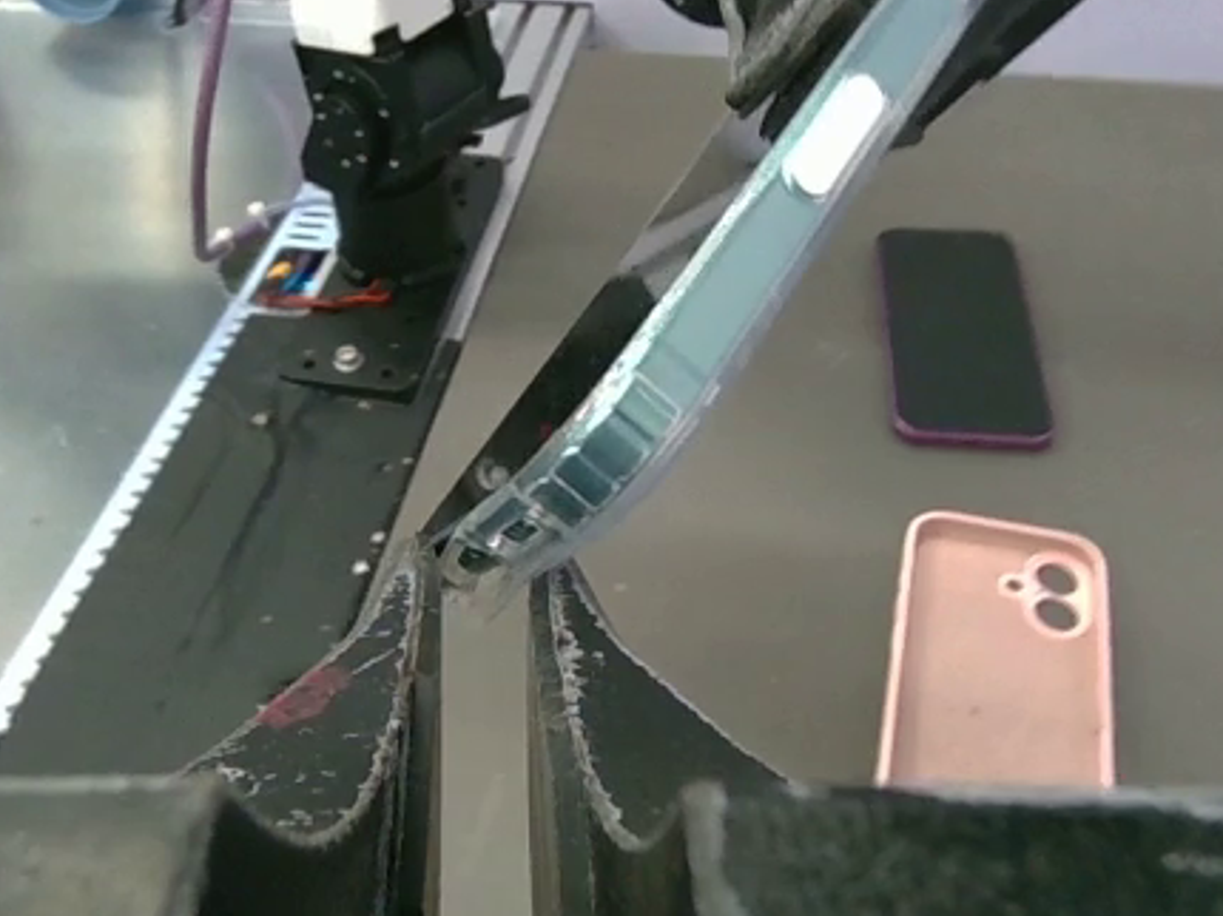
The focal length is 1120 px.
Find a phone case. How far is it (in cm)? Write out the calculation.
Pixel: (999, 652)
Edges: (893, 648), (1109, 651)
Size in the image = sqrt((1109 - 893)^2 + (651 - 648)^2) = 216 px
Physical size ≈ 8.1 cm
Distance = focal length * physical size / size in the image = 1120 * 8.1 / 216 = 42.0 cm
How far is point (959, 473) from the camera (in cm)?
48.7
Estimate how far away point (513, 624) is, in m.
0.111
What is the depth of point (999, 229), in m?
0.594
